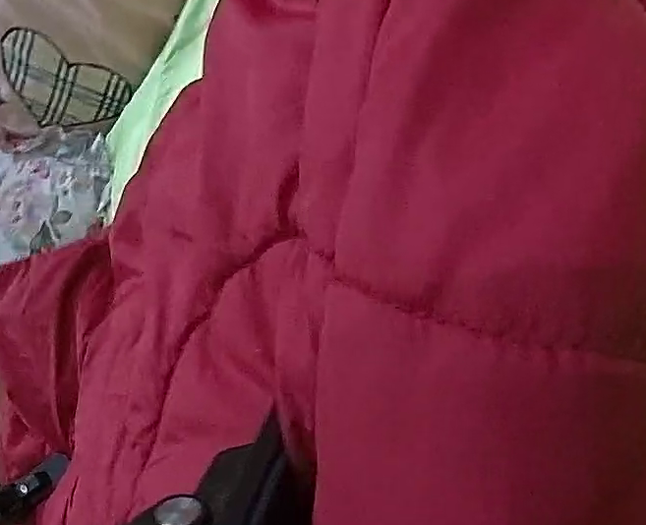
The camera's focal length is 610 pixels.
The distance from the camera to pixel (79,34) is 65.7 cm.
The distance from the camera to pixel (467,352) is 7.3 cm.
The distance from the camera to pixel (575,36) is 7.8 cm.
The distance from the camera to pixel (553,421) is 6.6 cm.
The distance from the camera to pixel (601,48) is 7.6 cm.
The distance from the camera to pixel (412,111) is 8.4 cm.
